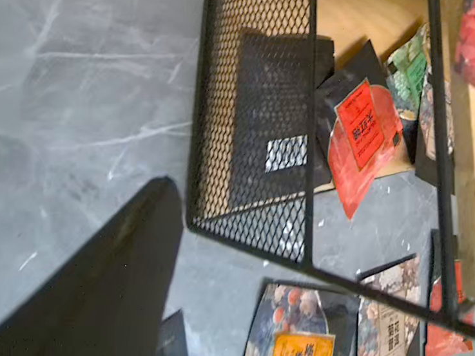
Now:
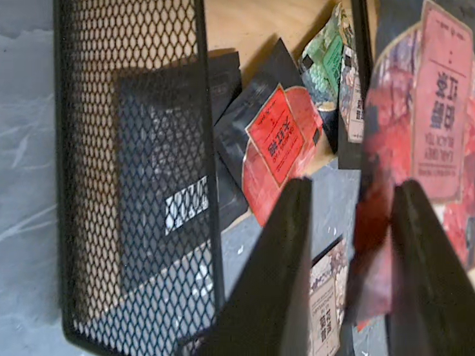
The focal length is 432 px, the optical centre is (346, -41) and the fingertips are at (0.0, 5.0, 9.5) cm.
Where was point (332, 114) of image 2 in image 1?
[412, 124]
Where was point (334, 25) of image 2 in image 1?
[419, 42]
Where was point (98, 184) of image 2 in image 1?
[222, 113]
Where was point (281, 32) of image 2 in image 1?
[370, 35]
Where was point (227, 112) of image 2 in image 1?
[321, 87]
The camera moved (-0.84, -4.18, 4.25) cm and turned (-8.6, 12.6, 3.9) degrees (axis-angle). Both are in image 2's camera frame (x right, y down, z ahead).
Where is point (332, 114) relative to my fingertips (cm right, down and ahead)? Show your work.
Same point in image 1: (412, 124)
Lens distortion: small
With the camera's turn undone = (412, 124) rotated by (8.6, -12.6, -3.9) degrees = (324, 50)
Disparity in y = 50 - 114 = -64 px
Pixels from centre = 50 - (-41) = 91 px
Depth = (focal length × move down - pixels from centre × move ahead) / disparity = (432 × (-4.18) - 91 × 4.25) / (-64) = (-1805.76 - 386.75) / (-64) = -2192.51 / (-64) = 34.3 cm
Right of the camera ≈ -1.1 cm
Down from the camera ≈ 11.6 cm
From the fingertips = (right, down, depth) - fingertips = (-1.1, 11.6, 34.3) - (0.0, 5.0, 9.5) = (-1.1, 6.6, 24.8) cm
Between the fingers? no
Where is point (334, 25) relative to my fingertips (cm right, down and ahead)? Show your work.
Same point in image 1: (419, 42)
Lens distortion: small
With the camera's turn undone = (419, 42) rotated by (8.6, -12.6, -3.9) degrees = (326, -26)
Disparity in y = -26 - 25 = -51 px
Pixels from centre = -26 - (-41) = 15 px
Depth = (focal length × move down - pixels from centre × move ahead) / disparity = (432 × (-4.18) - 15 × 4.25) / (-51) = (-1805.76 - 63.75) / (-51) = -1869.51 / (-51) = 36.7 cm
Right of the camera ≈ -1.0 cm
Down from the camera ≈ 5.3 cm
From the fingertips = (right, down, depth) - fingertips = (-1.0, 5.3, 36.7) - (0.0, 5.0, 9.5) = (-1.0, 0.3, 27.2) cm
Between the fingers? no
